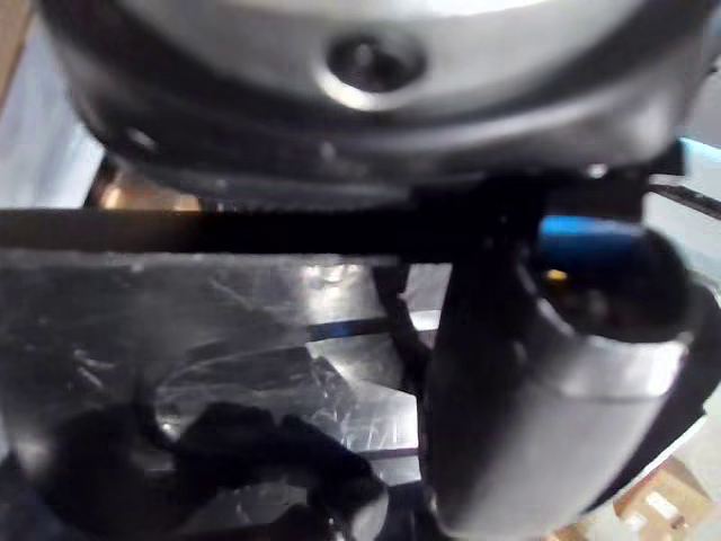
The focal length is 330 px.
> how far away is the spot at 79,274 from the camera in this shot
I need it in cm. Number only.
7.7
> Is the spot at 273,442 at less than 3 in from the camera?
No
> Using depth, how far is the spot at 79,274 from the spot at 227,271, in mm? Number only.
33
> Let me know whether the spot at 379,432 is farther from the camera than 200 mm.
No
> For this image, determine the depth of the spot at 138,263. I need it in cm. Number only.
6.9
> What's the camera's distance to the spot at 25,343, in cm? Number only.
8.3
